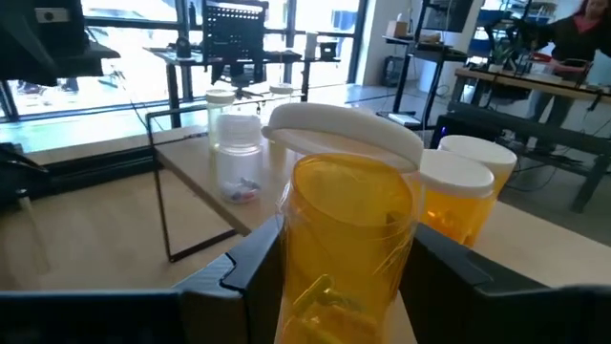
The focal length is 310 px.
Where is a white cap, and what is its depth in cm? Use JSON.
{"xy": [482, 151], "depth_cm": 19.8}
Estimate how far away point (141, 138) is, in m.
0.653
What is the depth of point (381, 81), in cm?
545.0
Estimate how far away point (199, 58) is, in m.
2.133
